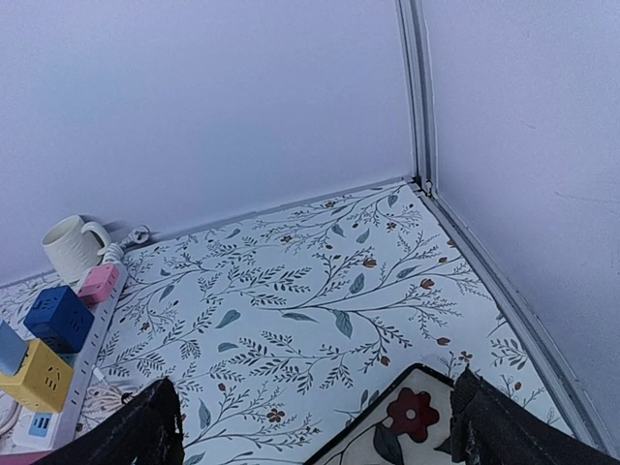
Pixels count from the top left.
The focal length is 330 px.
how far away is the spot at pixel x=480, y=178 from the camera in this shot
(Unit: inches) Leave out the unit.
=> 15.0
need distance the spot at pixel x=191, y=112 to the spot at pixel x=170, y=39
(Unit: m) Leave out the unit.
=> 0.118
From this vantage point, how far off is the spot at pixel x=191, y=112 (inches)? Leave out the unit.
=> 17.8
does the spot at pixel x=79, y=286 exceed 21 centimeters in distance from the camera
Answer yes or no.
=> yes
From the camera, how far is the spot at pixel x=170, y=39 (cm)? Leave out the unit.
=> 38.5
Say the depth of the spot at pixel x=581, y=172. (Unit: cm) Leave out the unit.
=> 20.1
